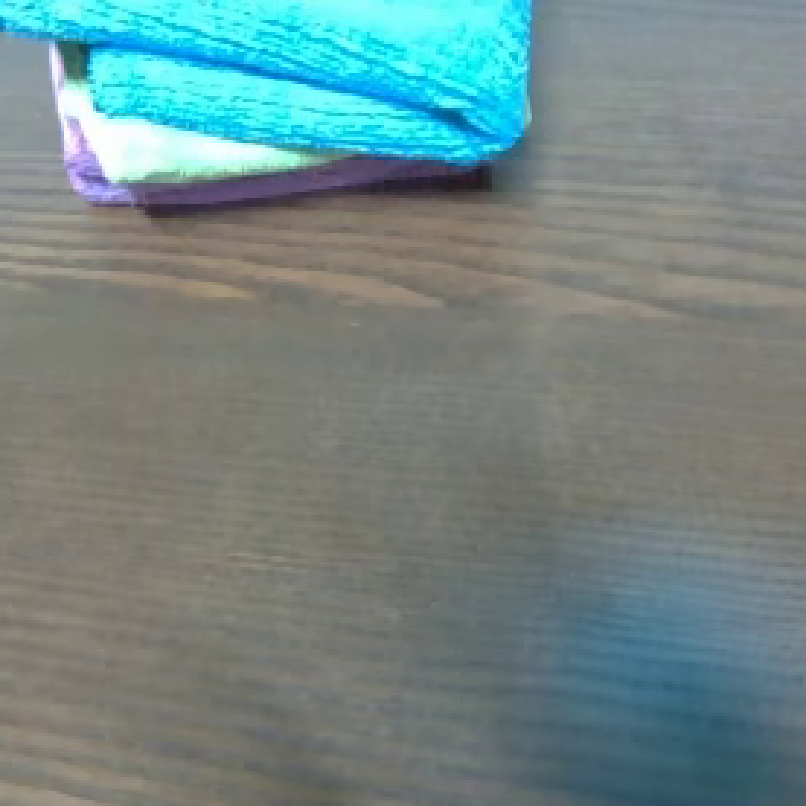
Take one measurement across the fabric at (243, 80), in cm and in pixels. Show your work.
Real size ≈ 13.2 cm
Edge pixels: (91, 80), (525, 80)
Apparent size = 525 - 91 = 434 px
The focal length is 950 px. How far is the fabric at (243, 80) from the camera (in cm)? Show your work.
Depth = focal length * real size / apparent size = 950 * 13.2 / 434 = 28.9 cm
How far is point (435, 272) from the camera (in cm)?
30.9
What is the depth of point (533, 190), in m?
0.333
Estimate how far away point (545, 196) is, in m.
0.331
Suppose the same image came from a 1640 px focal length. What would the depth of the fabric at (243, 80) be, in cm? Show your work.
Depth = focal length * real size / apparent size = 1640 * 13.2 / 434 = 49.9 cm
